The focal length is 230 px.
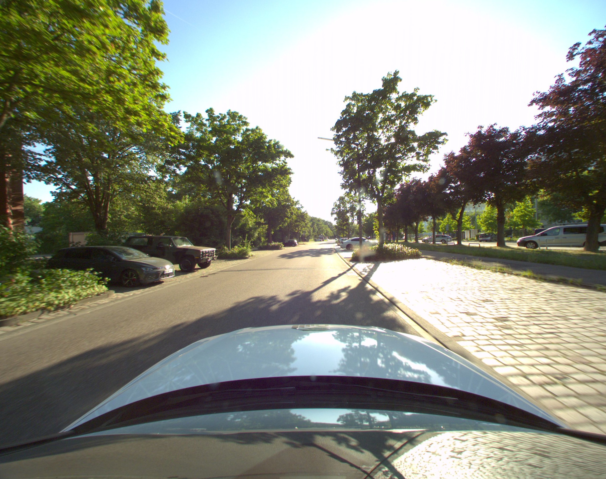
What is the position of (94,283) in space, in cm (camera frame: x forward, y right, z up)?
(660, -618, -131)

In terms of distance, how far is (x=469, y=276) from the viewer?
785 cm

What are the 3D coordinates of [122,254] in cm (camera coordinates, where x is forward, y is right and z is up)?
(858, -698, -62)

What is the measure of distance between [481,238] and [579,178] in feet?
99.7

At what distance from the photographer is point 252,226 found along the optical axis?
143 ft

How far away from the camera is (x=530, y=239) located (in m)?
18.0

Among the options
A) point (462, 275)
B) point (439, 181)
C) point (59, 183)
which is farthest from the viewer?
point (439, 181)

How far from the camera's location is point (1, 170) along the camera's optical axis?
13.4 m

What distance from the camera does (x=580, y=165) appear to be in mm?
13736

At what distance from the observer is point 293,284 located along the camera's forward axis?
764 cm

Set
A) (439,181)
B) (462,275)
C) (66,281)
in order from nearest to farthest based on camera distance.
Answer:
(66,281) → (462,275) → (439,181)

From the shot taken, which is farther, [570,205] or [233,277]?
[570,205]

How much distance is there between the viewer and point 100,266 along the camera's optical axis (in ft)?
27.0

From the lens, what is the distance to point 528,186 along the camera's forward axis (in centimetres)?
1875

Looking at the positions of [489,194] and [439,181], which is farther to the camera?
[439,181]

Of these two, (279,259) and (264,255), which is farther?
(264,255)

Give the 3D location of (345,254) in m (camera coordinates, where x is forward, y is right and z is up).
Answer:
(20.85, 3.55, -1.51)

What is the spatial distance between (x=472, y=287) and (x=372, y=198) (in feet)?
32.8

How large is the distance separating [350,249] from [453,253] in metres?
13.2

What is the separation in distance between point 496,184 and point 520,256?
9.49m

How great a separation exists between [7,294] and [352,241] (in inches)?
1009

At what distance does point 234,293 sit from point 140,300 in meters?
2.61

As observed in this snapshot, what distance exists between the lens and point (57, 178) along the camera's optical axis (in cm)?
1566
